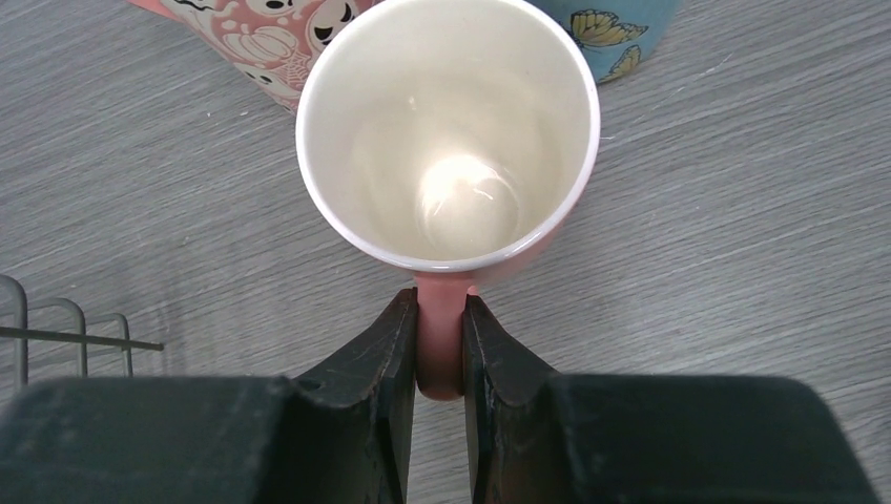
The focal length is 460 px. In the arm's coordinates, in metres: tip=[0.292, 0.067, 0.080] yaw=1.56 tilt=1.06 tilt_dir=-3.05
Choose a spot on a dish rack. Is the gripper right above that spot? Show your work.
Dish rack: pixel (17, 333)
Where the gripper would land: (438, 304)
Gap right in the image ≈ -0.147 m
Gap up in the image ≈ -0.010 m
Image right, in the arm's axes = (cos(yaw), sin(yaw)) = (cos(1.56), sin(1.56)) = (0.011, 1.000)
Image up, in the arm's axes = (-sin(yaw), cos(yaw)) = (-1.000, 0.011)
Move = gap right × image right + gap up × image up = -0.147 × (0.011, 1.000) + (-0.010) × (-1.000, 0.011) = (0.008, -0.147) m
New position = tip + move = (0.292, 0.067) + (0.008, -0.147) = (0.300, -0.080) m
Length of the move = √(0.008² + (-0.147)²) = 0.147 m
Lined up (within 0.02 m)? 0.147 ≥ 0.02, so no
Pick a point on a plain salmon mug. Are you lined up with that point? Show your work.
Plain salmon mug: pixel (450, 109)
Where the gripper would land: (438, 304)
Gap right in the image ≈ 0.005 m
Gap up in the image ≈ 0.067 m
Image right, in the arm's axes = (cos(yaw), sin(yaw)) = (cos(1.56), sin(1.56)) = (0.011, 1.000)
Image up, in the arm's axes = (-sin(yaw), cos(yaw)) = (-1.000, 0.011)
Move = gap right × image right + gap up × image up = 0.005 × (0.011, 1.000) + 0.067 × (-1.000, 0.011) = (-0.067, 0.006) m
New position = tip + move = (0.292, 0.067) + (-0.067, 0.006) = (0.225, 0.073) m
Length of the move = √((-0.067)² + 0.006²) = 0.067 m
Lined up (within 0.02 m)? 0.067 ≥ 0.02, so no
